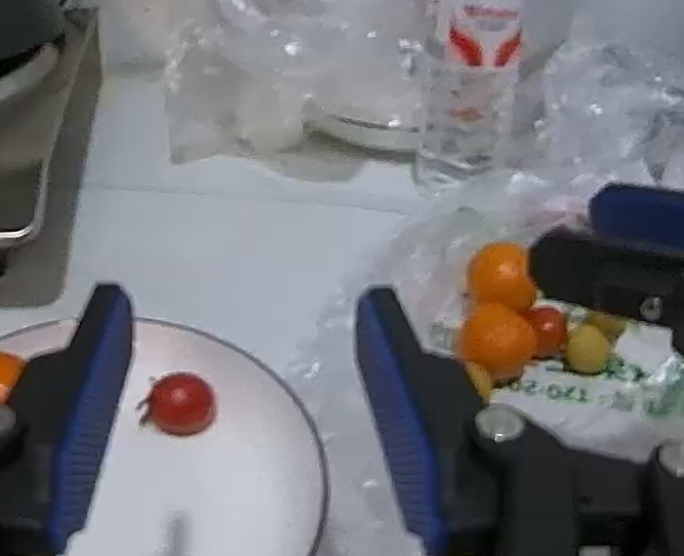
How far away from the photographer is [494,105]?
41.1 centimetres

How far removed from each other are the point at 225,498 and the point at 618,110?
0.328 meters

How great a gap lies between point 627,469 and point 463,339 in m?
0.229

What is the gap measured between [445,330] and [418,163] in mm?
162

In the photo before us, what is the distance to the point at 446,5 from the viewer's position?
0.373 m

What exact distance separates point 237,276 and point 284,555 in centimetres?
19.9

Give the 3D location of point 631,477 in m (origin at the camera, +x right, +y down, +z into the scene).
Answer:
(0.042, 0.030, 0.081)

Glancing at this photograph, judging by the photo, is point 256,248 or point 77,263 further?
point 256,248

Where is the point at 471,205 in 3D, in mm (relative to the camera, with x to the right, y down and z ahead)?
(79, -42, 379)

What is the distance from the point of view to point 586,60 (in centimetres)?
38.1

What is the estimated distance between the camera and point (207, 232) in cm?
41.0

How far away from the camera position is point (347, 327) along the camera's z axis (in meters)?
0.317

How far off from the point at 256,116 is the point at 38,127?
7.28 inches

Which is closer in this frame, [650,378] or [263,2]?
[650,378]

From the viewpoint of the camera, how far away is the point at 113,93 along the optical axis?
600 mm

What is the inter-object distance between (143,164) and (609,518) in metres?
0.465

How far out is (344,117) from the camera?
49.0cm

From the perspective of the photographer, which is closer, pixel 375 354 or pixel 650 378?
pixel 375 354

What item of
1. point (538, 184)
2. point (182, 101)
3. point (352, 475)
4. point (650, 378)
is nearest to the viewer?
point (352, 475)

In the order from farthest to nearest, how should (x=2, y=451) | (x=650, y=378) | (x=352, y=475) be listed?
(x=650, y=378)
(x=352, y=475)
(x=2, y=451)

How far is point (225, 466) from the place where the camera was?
257 mm

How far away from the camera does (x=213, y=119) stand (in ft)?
1.571

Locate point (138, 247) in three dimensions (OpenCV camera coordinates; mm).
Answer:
(-129, -17, 388)
